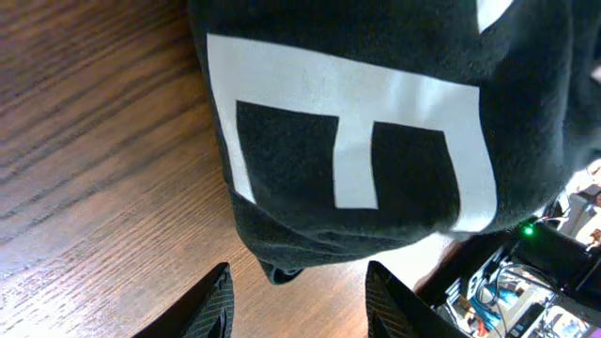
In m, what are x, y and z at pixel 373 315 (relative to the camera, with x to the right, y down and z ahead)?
(0.020, 0.041, 0.085)

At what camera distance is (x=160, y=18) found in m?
0.090

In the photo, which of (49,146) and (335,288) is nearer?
(49,146)

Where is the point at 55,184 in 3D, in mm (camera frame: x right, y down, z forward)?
(-77, 5, 94)

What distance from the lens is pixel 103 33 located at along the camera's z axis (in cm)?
8.4

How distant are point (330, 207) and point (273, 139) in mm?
26

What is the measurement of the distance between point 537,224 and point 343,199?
39.9 cm

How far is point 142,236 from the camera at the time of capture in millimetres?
119

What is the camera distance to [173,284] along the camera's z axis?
138 mm

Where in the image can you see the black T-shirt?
(404, 47)

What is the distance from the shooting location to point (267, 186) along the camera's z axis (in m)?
0.088

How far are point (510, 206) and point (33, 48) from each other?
13.9 centimetres

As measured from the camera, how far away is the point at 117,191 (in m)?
0.105

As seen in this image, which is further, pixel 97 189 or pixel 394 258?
pixel 394 258

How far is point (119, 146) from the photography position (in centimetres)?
10.0

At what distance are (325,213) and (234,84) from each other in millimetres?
44

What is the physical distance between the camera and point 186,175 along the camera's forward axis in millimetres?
118

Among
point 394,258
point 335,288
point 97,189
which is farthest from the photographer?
point 394,258
